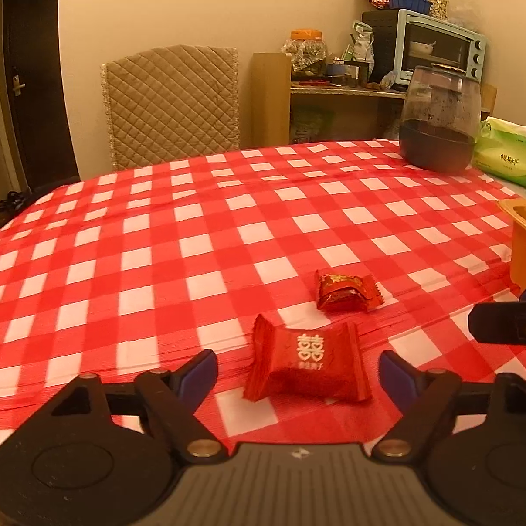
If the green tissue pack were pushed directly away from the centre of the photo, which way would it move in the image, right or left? right
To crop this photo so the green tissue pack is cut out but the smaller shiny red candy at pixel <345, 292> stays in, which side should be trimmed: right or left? right
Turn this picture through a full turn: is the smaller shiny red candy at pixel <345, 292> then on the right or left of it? right
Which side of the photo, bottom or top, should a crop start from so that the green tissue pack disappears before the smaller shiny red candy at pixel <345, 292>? top
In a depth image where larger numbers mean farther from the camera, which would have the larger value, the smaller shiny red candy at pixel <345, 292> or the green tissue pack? the green tissue pack
